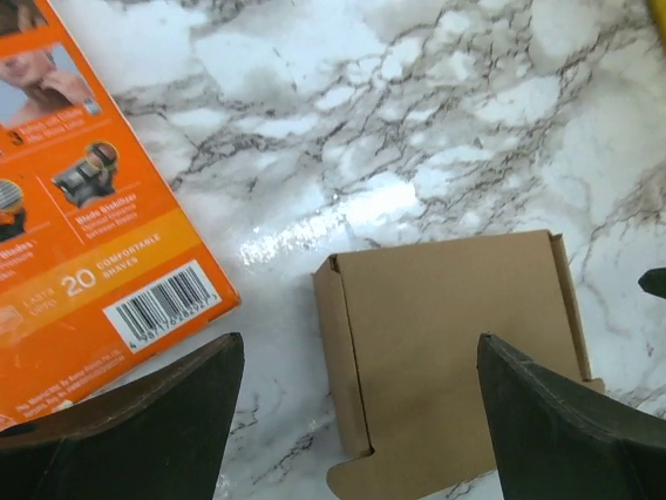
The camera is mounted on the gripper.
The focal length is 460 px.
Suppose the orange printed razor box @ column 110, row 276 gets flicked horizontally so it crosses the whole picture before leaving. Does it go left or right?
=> right
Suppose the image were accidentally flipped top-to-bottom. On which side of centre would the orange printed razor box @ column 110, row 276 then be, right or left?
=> left
